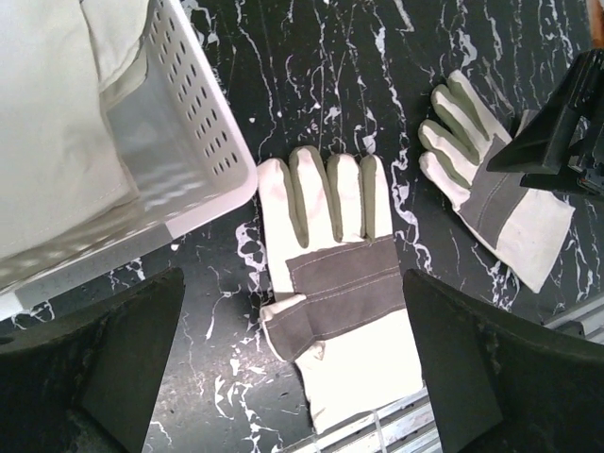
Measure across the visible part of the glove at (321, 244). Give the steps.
Actual size ≈ 25.1 cm
Opposite edges: (304, 148), (353, 414)
Size in pixels = √((353 − 304)² + (414 − 148)²) = 270 px
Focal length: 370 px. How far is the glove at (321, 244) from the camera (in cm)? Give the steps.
Distance from the camera = focal length × actual size / size in pixels = 370 × 25.1 / 270 = 34.4 cm
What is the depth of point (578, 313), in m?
0.501
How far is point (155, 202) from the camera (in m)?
0.281
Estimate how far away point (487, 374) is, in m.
0.084
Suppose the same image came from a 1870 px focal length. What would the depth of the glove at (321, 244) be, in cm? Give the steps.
Distance from the camera = focal length × actual size / size in pixels = 1870 × 25.1 / 270 = 173.8 cm
